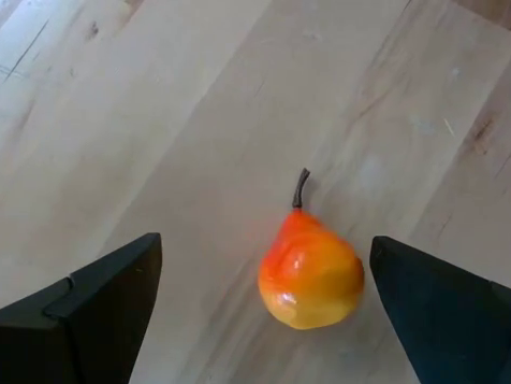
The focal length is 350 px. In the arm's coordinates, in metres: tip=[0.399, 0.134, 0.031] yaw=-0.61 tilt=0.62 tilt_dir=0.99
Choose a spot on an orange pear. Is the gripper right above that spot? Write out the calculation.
Orange pear: pixel (310, 272)
Going straight down, the gripper lands at: (268, 257)
Gap right in the picture ≈ 0.011 m
Gap up in the picture ≈ -0.005 m
Picture right, in the arm's axes = (cos(yaw), sin(yaw)) = (cos(-0.61), sin(-0.61)) = (0.820, -0.573)
Picture up, in the arm's axes = (-sin(yaw), cos(yaw)) = (0.573, 0.820)
Move = gap right × picture right + gap up × picture up = 0.011 × (0.820, -0.573) + (-0.005) × (0.573, 0.820) = (0.006, -0.010) m
New position = tip + move = (0.399, 0.134) + (0.006, -0.010) = (0.405, 0.124) m
Distance to move = √(0.006² + (-0.010)²) = 0.012 m
Lined up (within 0.02 m)? 0.012 < 0.02, so yes
